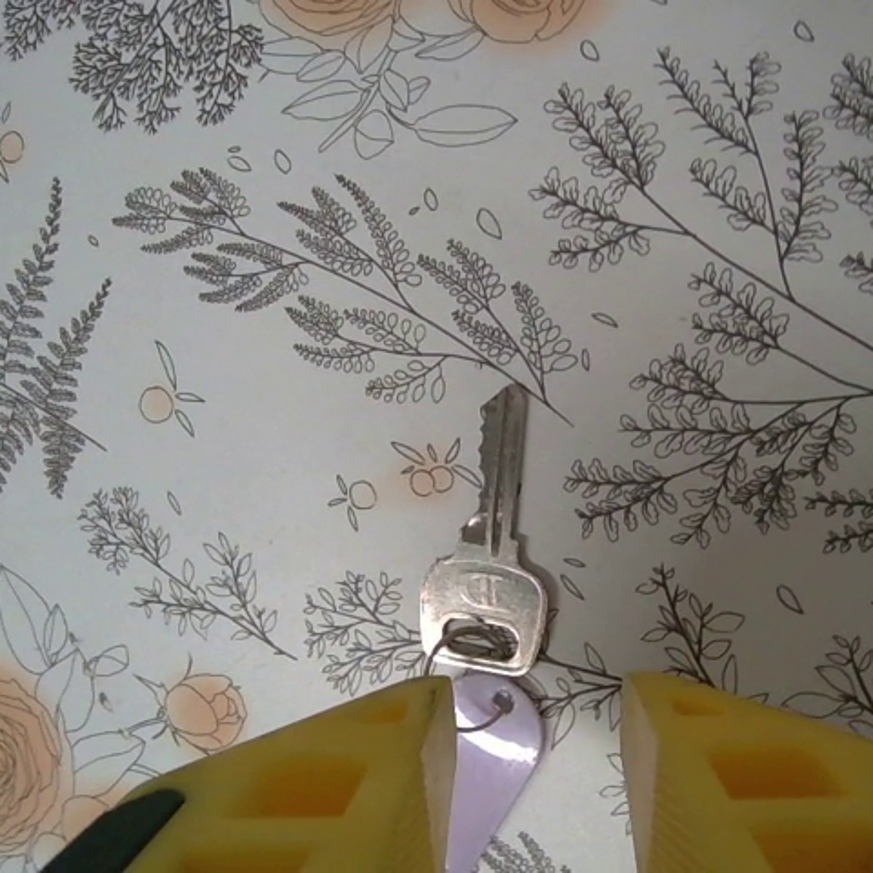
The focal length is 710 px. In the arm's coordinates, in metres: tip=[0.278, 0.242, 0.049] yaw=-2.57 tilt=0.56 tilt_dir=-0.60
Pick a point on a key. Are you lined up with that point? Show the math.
Key: at (493, 528)
Spot straight below the gripper: (583, 646)
Gap right in the image ≈ -0.016 m
Gap up in the image ≈ 0.021 m
Image right, in the arm's axes = (cos(yaw), sin(yaw)) = (cos(-2.57), sin(-2.57)) = (-0.841, -0.541)
Image up, in the arm's axes = (-sin(yaw), cos(yaw)) = (0.541, -0.841)
Move = gap right · image right + gap up · image up = -0.016 · (-0.841, -0.541) + 0.021 · (0.541, -0.841) = (0.025, -0.009) m
New position = tip + move = (0.278, 0.242) + (0.025, -0.009) = (0.303, 0.233) m
Length of the move = √(0.025² + (-0.009)²) = 0.027 m
Lined up (within 0.02 m)? 0.027 ≥ 0.02, so no
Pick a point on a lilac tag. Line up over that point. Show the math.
Lilac tag: at (493, 764)
Spot straight below the gripper: (583, 646)
Gap right in the image ≈ -0.018 m
Gap up in the image ≈ -0.022 m
Image right, in the arm's axes = (cos(yaw), sin(yaw)) = (cos(-2.57), sin(-2.57)) = (-0.841, -0.541)
Image up, in the arm's axes = (-sin(yaw), cos(yaw)) = (0.541, -0.841)
Move = gap right · image right + gap up · image up = -0.018 · (-0.841, -0.541) + (-0.022) · (0.541, -0.841) = (0.003, 0.028) m
New position = tip + move = (0.278, 0.242) + (0.003, 0.028) = (0.281, 0.270) m
Length of the move = √(0.003² + 0.028²) = 0.028 m
Lined up to begin with (within 0.02 m)? 0.028 ≥ 0.02, so no
